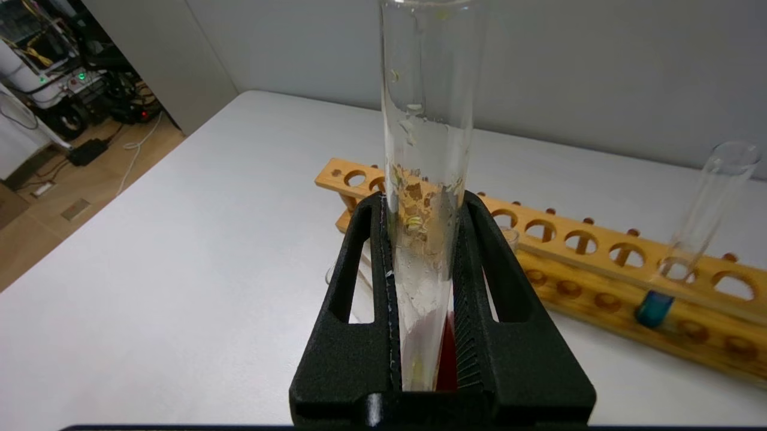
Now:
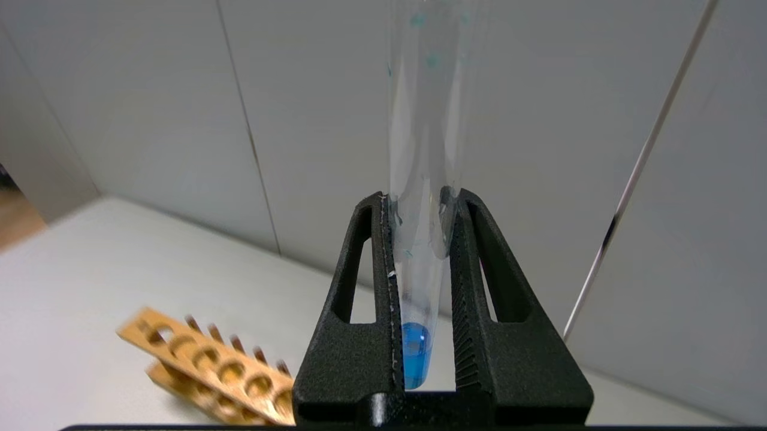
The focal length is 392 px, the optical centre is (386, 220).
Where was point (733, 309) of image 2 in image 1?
out of view
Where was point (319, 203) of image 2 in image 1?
[483, 42]
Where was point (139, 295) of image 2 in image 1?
[304, 167]
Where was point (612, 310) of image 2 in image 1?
out of view
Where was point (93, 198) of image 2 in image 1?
[232, 97]
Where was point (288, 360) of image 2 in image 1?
hidden
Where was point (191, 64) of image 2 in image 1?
out of view
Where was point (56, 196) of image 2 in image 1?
[197, 104]
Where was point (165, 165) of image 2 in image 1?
[304, 39]
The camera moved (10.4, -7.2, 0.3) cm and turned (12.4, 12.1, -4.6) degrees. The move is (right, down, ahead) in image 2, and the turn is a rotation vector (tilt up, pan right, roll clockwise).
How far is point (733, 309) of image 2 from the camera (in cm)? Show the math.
Same point in image 1: out of view, so can't triangulate
Estimated depth ≈ 31.5 cm
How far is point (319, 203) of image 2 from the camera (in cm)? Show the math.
Same point in image 1: (483, 42)
Lens distortion: small
With the camera's turn undone = (483, 42) rotated by (-12.4, -12.1, 4.6) degrees = (404, 145)
Parallax in x = 404 − 319 = 85 px
Pixels from centre = 404 − 386 = 18 px
Depth = (focal length × move right − pixels from centre × move ahead) / parallax = (392 × 10.4 − 18 × 0.3) / 85 = (4076.8 − 5.4) / 85 = 4071.4 / 85 = 47.9 cm
